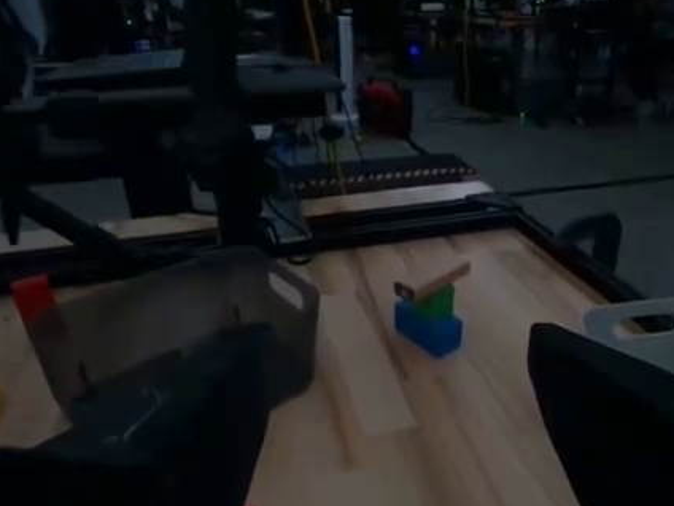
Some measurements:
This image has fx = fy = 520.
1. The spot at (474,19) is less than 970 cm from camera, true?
Yes.
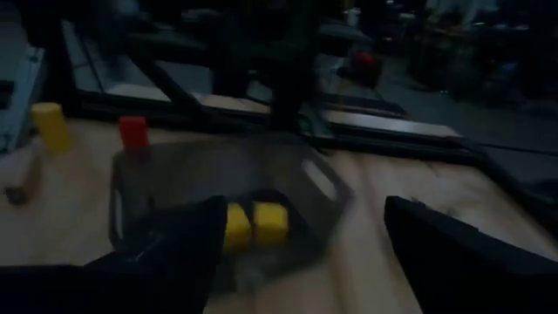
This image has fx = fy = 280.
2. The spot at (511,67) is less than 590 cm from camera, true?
Yes.
